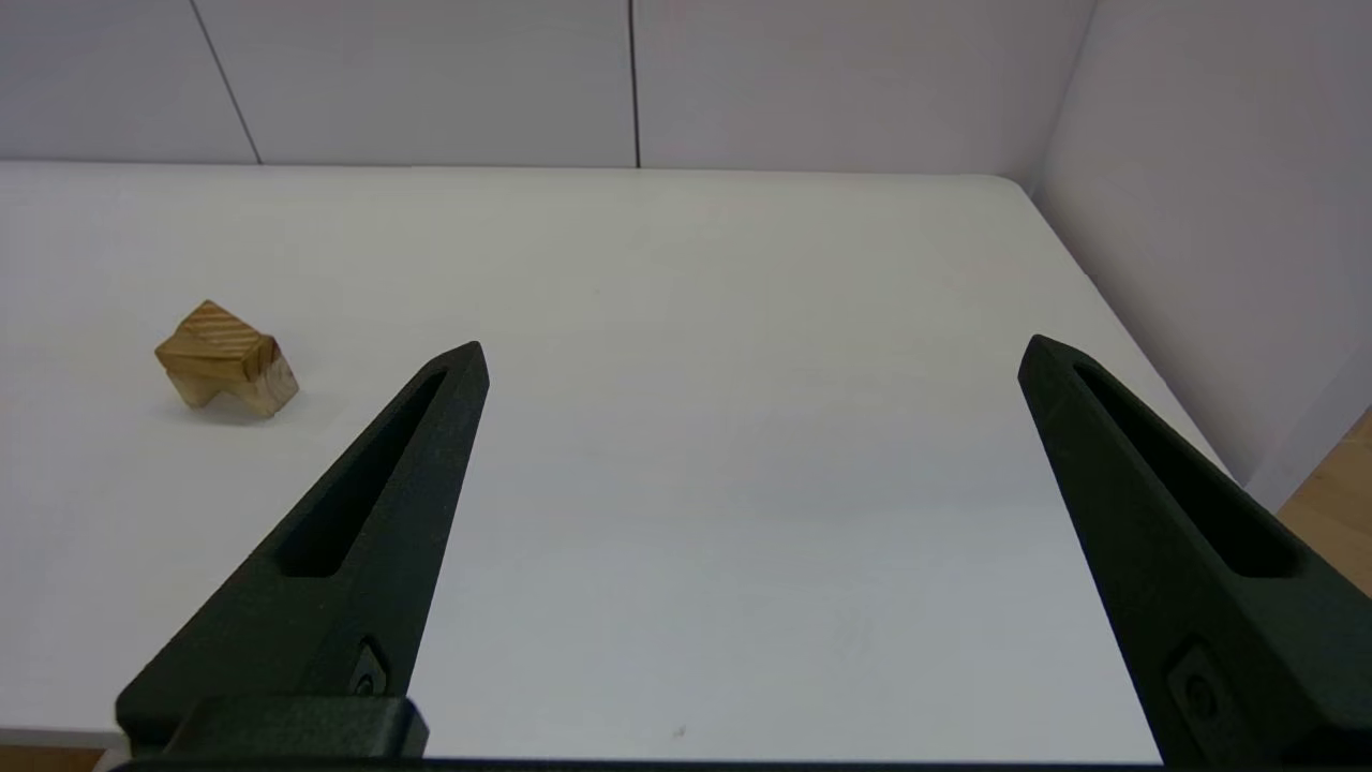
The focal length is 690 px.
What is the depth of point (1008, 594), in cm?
30.9
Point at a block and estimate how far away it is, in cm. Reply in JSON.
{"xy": [217, 355], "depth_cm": 38.9}
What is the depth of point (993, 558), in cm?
32.5
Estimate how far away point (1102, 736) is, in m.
0.26
